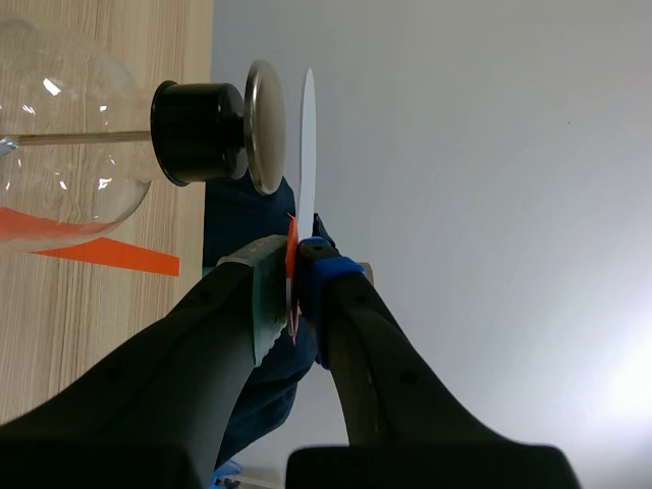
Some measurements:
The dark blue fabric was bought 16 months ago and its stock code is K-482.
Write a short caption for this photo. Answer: Gripper over a tabletop beside a clear glass object
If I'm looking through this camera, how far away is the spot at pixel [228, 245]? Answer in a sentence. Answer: The spot at pixel [228, 245] appears at a camera distance of 524 mm.
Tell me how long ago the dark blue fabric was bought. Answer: 16 months ago
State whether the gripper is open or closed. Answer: The gripper's fingers are closed or nearly closed.
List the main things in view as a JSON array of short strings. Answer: ["black gripper fingers", "clear rounded glass object", "black cylinder with a metallic disc", "orange strip", "thin white pointed object", "dark blue fabric", "light wood-grain surface", "grey surface"]
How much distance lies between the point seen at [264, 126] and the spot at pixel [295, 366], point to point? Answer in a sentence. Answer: The distance of the point seen at [264, 126] from the spot at pixel [295, 366] is about 448 mm.
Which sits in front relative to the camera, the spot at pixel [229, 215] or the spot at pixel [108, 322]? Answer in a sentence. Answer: From the camera's viewpoint, the closer of the spot at pixel [229, 215] and the spot at pixel [108, 322] is the spot at pixel [108, 322].
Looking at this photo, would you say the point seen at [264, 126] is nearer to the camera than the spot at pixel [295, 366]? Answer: yes
